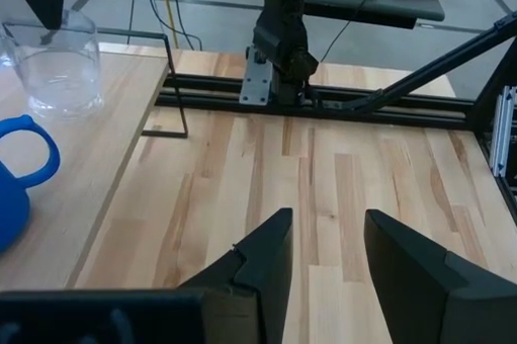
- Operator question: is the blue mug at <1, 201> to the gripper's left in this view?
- Yes.
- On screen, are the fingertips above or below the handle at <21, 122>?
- Below.
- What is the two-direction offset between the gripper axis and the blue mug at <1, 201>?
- 22.2 cm to the left; 4.7 cm down.
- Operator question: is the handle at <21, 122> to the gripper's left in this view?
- Yes.
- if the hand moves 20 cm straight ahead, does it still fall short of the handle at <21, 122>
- No.
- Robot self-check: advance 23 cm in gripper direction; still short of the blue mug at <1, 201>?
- No.
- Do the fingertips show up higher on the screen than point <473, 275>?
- Yes.
